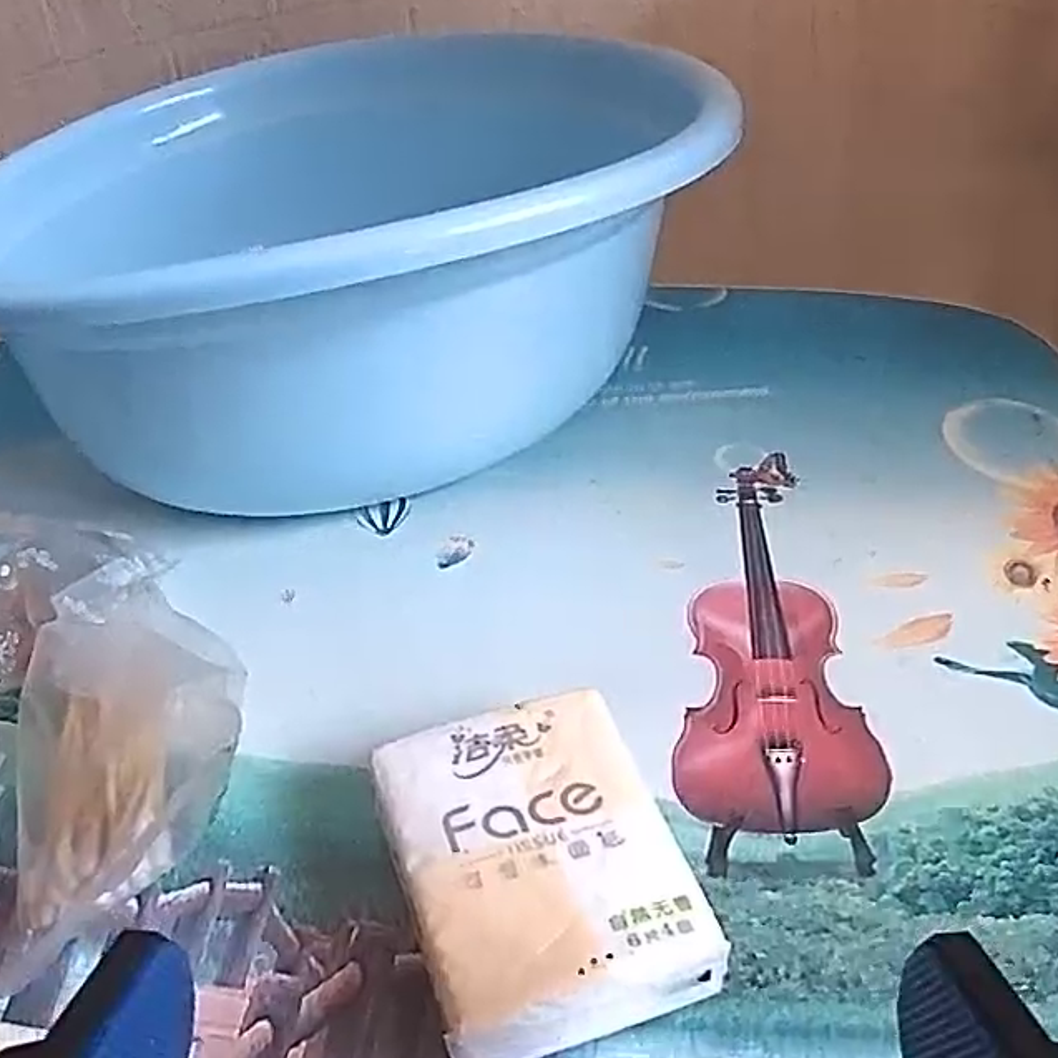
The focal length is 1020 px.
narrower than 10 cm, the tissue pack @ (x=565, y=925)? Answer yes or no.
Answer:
yes
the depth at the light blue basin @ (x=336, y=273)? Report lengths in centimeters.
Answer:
18.5 cm
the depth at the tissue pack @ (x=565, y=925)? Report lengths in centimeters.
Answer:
16.1 cm
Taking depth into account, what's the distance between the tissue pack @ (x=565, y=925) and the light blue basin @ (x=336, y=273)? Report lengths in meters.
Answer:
0.129 m
